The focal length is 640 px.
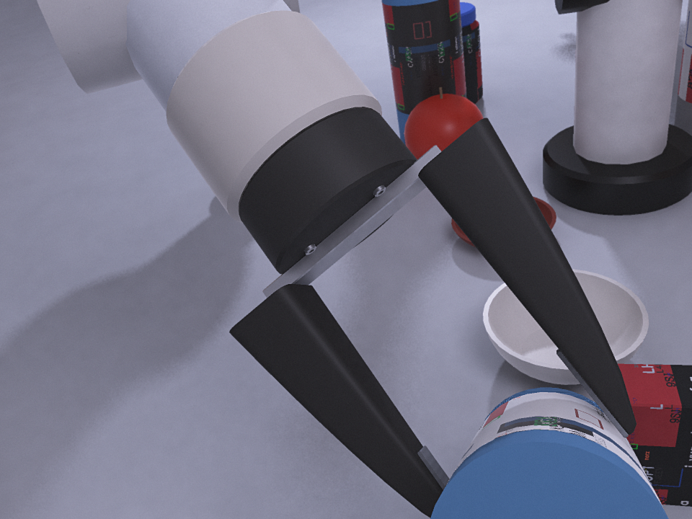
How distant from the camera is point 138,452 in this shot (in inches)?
15.57

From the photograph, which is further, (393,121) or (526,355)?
(393,121)

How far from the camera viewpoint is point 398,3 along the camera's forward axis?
60.6 centimetres

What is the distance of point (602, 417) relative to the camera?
213mm

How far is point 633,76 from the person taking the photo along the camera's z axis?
47.6cm

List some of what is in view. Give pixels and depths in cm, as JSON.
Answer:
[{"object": "bottle", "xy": [548, 465], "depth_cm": 15.0}]

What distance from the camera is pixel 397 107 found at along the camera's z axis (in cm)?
68.3

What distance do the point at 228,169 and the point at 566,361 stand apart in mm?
135

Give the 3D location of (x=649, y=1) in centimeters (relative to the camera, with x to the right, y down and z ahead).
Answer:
(21.3, -18.1, 44.7)

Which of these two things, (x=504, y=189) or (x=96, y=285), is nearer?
(x=504, y=189)

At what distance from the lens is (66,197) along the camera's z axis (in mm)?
746

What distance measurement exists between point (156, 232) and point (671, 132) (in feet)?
1.587

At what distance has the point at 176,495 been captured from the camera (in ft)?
1.191

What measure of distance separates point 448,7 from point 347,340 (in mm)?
460

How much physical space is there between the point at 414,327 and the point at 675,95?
453mm

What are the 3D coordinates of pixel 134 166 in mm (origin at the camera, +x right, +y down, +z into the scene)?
(-262, -115, 789)

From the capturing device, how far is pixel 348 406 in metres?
0.229

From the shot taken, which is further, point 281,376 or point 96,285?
point 96,285
